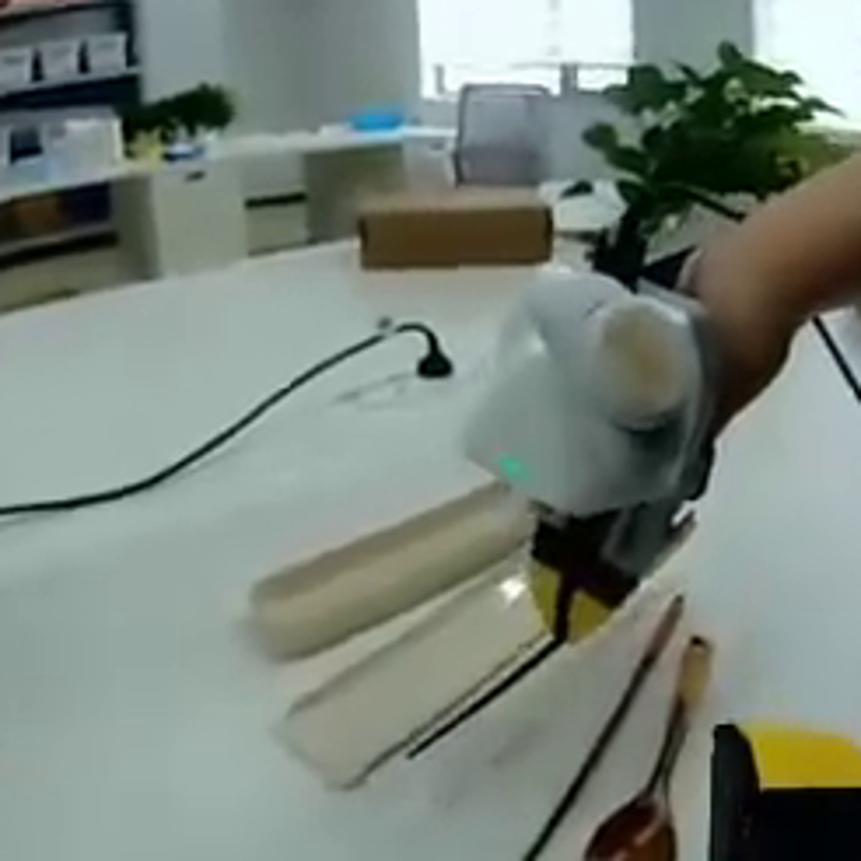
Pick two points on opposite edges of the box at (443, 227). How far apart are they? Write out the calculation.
Actual size ≈ 30.0 cm
Edge pixels: (358, 231), (550, 223)
Size in the image = √((550 − 358)² + (231 − 223)²) = 192 px
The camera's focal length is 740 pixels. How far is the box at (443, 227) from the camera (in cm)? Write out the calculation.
Depth = focal length × actual size ÷ size in the image = 740 × 30.0 ÷ 192 = 115.6 cm
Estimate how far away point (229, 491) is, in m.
0.568
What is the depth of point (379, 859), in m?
0.279
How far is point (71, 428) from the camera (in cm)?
67.9
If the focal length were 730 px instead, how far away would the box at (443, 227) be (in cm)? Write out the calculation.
Depth = focal length × actual size ÷ size in the image = 730 × 30.0 ÷ 192 = 114.1 cm
